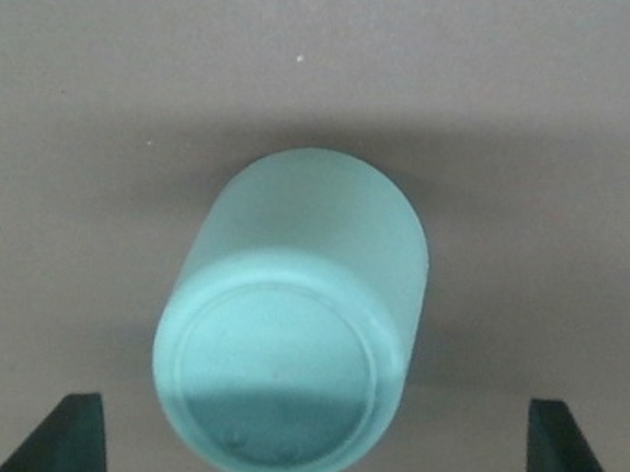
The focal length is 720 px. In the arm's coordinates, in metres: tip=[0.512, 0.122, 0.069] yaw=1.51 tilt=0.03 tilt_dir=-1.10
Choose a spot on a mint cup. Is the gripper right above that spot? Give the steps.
Mint cup: at (285, 337)
Where the gripper would land: (323, 417)
Error right in the image ≈ -0.006 m
Error up in the image ≈ 0.023 m
Image right, in the arm's axes = (cos(yaw), sin(yaw)) = (cos(1.51), sin(1.51)) = (0.061, 0.998)
Image up, in the arm's axes = (-sin(yaw), cos(yaw)) = (-0.998, 0.061)
Move = error right × image right + error up × image up = -0.006 × (0.061, 0.998) + 0.023 × (-0.998, 0.061) = (-0.023, -0.005) m
Target = tip + move = (0.512, 0.122) + (-0.023, -0.005) = (0.489, 0.117) m
Distance to move = √((-0.023)² + (-0.005)²) = 0.024 m
Lined up (within 0.02 m)? 0.024 ≥ 0.02, so no
